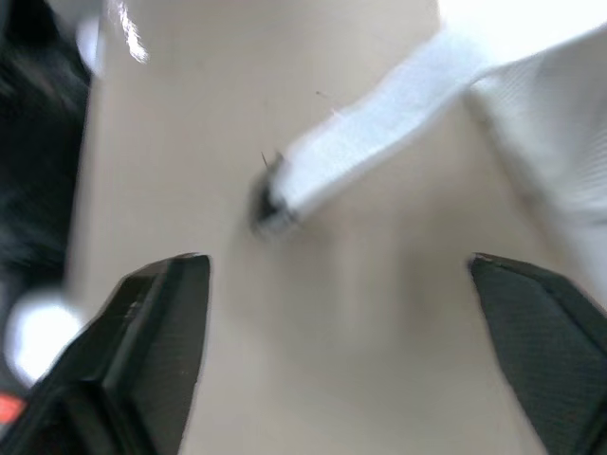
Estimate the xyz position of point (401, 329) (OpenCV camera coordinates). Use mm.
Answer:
(28, 29, 105)

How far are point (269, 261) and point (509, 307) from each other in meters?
0.066

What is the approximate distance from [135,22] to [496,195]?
6.39 inches

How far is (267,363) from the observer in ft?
0.329

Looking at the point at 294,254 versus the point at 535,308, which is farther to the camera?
the point at 294,254

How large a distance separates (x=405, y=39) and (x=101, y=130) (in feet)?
0.409

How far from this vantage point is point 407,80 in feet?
0.466

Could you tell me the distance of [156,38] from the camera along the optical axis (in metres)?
0.156

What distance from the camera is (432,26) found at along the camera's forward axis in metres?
0.151

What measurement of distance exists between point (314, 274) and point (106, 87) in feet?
0.368

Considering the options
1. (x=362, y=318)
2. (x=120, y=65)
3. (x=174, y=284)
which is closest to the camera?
(x=174, y=284)

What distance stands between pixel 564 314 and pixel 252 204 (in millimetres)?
89

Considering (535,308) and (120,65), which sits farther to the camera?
(120,65)

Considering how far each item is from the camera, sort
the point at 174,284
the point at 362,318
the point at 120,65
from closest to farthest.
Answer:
the point at 174,284 → the point at 362,318 → the point at 120,65

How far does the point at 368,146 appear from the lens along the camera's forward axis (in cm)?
13.1

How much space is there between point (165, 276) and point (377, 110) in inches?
3.90

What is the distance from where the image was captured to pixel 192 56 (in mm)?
152

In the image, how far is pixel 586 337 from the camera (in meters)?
0.061

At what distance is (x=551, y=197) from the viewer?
4.85 inches

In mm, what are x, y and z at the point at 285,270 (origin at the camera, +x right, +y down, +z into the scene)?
(-5, 13, 115)

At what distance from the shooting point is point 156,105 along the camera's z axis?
143mm

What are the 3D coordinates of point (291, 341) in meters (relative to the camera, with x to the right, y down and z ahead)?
(-0.003, 0.032, 0.105)
